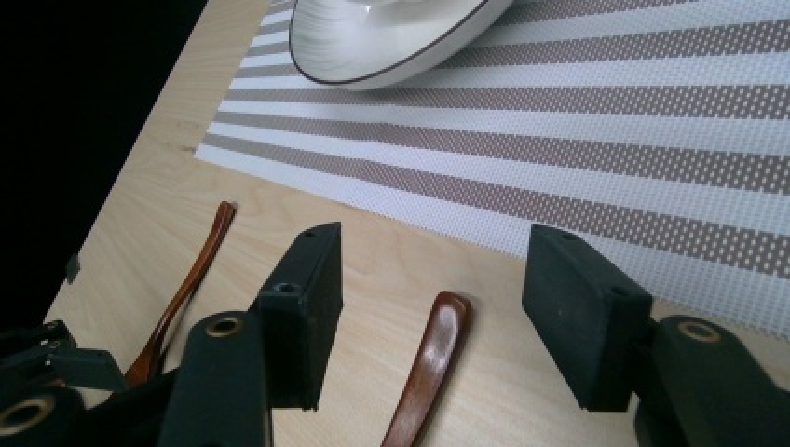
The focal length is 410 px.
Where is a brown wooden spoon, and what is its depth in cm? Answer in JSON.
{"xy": [429, 367], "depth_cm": 14.8}
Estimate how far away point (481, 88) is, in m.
0.19
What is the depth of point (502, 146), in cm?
16.9
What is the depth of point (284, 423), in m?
0.19
